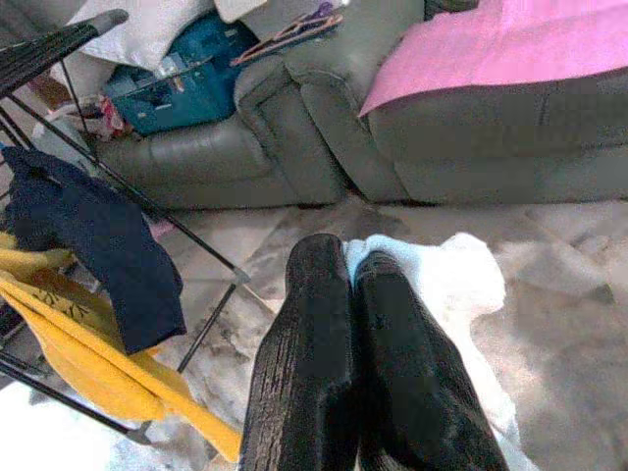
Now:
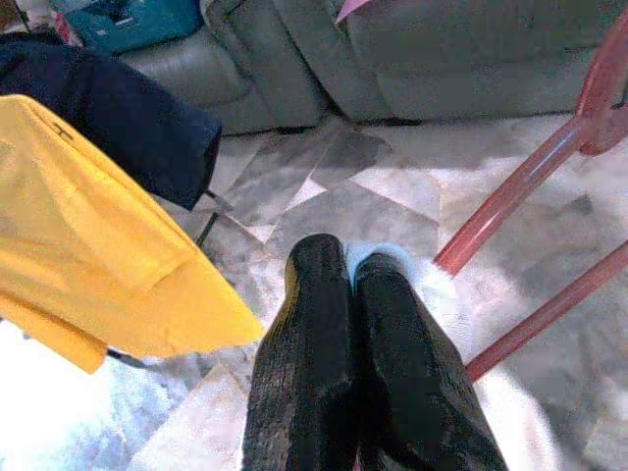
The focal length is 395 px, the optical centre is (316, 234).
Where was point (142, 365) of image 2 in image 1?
[148, 442]
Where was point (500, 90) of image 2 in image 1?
[514, 180]
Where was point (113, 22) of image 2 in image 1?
[153, 106]
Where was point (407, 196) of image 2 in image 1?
hidden
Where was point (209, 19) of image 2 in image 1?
[241, 107]
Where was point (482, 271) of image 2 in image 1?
[503, 360]
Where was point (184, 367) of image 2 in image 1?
[191, 447]
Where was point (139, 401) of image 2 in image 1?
out of view
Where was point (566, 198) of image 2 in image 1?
[586, 288]
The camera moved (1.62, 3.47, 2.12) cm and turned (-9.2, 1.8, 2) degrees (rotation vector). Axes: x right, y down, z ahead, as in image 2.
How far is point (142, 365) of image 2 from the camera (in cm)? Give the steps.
Match in image 1: (148, 442)
Lens distortion: small
Corrected for the turn = (148, 442) rotated by (9.2, -1.8, -2) degrees = (151, 374)
Shift in x = 151 - 142 = 9 px, too small to triangulate
Depth by eye ~ 107.6 cm
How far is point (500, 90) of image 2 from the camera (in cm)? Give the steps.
Match in image 1: (514, 180)
Lens distortion: small
Corrected for the turn = (514, 180) rotated by (9.2, -1.8, -2) degrees = (503, 108)
Shift in y = 108 - 90 = 18 px
Pixels from centre = 108 - 234 = -126 px
Depth = (focal length * move down - pixels from centre * move ahead) / shift = (395 * 3.47 - (-126) * 2.12) / 18 = (1370.65 - (-267.12)) / 18 = 1637.77 / 18 = 91.0 cm
